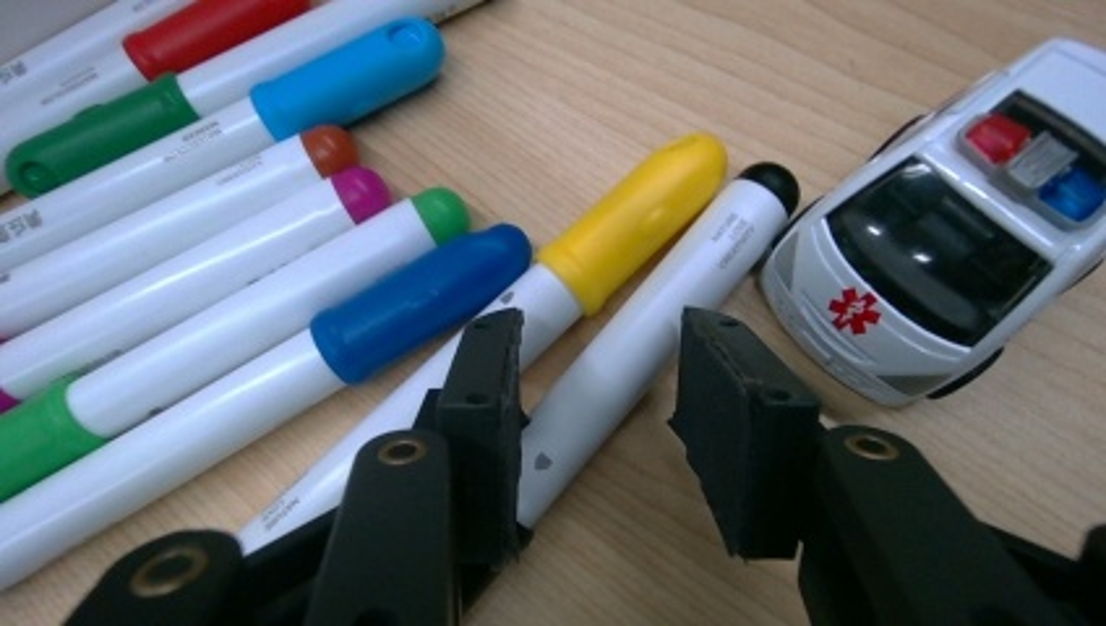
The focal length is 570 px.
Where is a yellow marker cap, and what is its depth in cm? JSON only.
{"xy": [661, 194], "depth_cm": 11.7}
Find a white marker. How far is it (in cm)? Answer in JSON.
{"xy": [596, 392], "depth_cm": 10.8}
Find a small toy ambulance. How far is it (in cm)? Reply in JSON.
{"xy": [927, 256], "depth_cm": 9.4}
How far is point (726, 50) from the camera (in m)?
0.14
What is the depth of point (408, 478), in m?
0.06
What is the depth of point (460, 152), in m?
0.14
